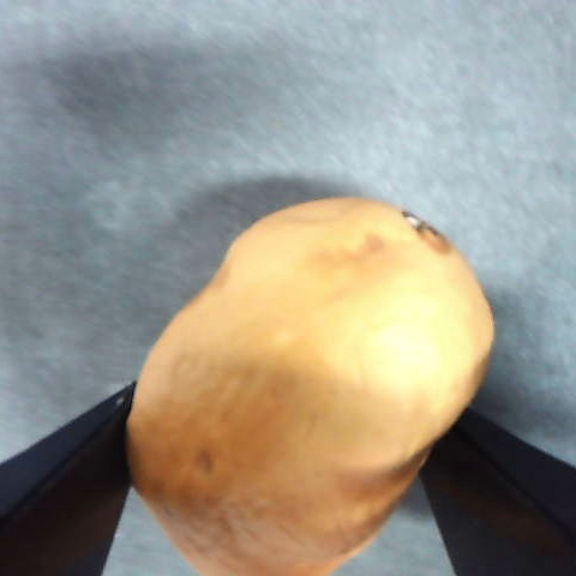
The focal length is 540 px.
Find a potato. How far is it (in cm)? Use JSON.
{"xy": [299, 390], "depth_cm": 8.1}
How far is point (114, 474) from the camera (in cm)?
11.0
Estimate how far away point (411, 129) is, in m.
0.135
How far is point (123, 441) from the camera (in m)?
0.112
